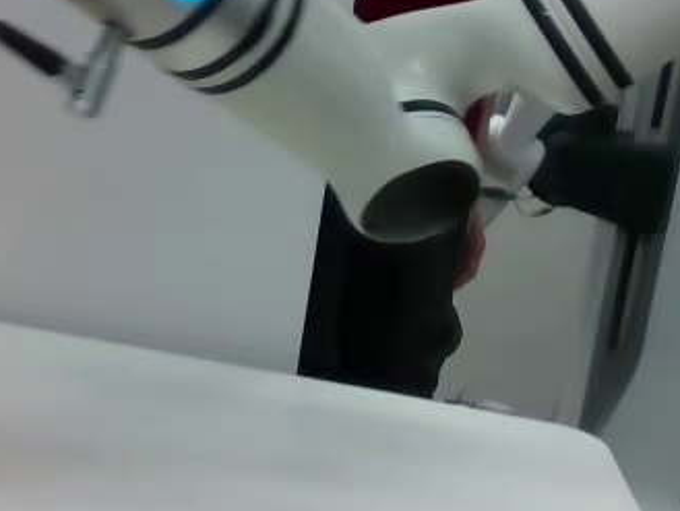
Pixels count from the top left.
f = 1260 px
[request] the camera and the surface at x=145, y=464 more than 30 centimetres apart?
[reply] Yep.
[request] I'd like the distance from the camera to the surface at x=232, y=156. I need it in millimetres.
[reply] It's roughly 837 millimetres from the lens.
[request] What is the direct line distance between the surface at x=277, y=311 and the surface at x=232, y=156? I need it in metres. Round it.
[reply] Estimated: 0.11 metres.
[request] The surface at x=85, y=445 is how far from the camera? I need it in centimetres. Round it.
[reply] About 65 centimetres.
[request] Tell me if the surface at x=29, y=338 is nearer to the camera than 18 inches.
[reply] Nope.
